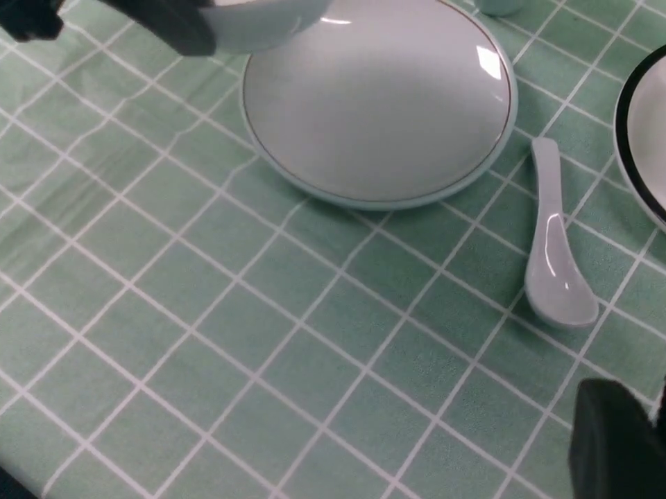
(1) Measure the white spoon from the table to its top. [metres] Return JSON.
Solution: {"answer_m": 0.021}
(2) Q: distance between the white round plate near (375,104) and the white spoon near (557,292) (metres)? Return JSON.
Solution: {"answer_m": 0.173}
